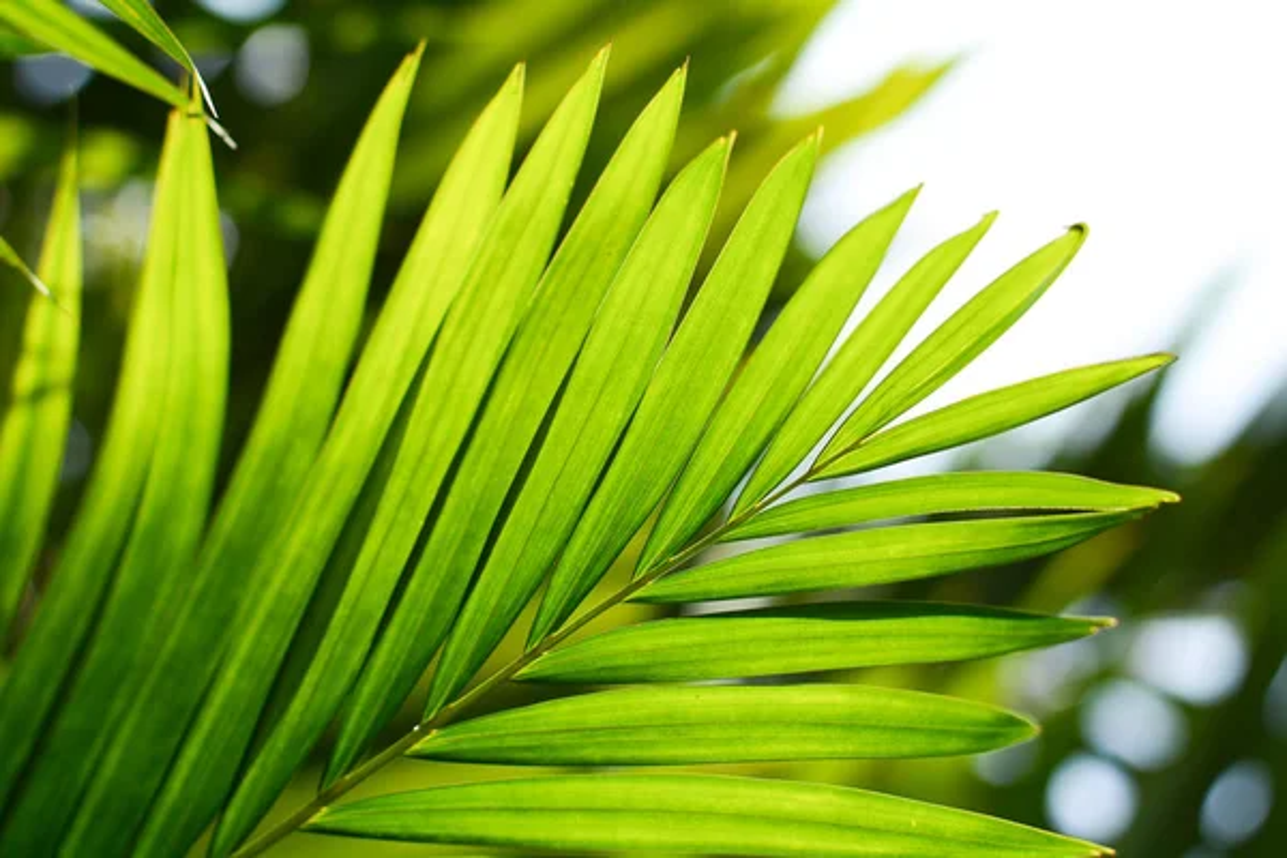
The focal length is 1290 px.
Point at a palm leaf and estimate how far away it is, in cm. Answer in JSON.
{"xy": [801, 642], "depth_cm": 41.0}
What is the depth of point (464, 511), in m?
0.42
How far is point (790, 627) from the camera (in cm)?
41.3
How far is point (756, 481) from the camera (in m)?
0.43
